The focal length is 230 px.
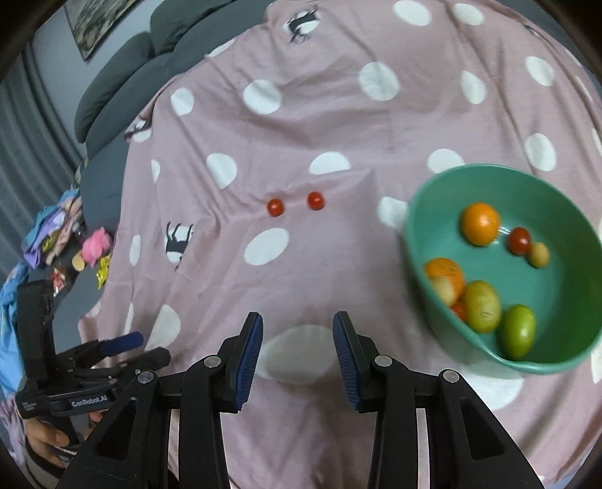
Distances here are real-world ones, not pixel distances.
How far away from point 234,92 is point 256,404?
0.46 meters

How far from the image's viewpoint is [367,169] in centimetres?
31.2

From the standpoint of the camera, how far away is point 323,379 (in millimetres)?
145

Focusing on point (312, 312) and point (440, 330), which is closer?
point (440, 330)

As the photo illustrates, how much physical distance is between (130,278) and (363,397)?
0.52 metres

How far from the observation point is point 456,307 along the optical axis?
14.7cm

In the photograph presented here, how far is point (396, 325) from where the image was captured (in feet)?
0.51

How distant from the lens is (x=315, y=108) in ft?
1.07

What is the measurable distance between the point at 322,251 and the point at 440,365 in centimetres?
18.5

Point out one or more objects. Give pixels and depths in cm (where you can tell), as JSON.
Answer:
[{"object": "green bowl", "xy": [421, 211], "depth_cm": 17.8}, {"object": "dark grey sofa", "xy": [113, 87]}, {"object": "cloth", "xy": [339, 124], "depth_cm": 34.0}]

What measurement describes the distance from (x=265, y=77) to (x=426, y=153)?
12.12 inches

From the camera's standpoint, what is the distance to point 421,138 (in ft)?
1.06

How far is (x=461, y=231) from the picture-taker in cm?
20.9

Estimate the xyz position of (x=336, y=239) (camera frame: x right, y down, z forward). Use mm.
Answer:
(45, -23, 281)

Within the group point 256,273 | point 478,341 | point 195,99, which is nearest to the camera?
point 478,341

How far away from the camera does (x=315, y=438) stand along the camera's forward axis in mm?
136

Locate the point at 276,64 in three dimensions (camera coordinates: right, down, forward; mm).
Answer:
(-40, -329, 291)
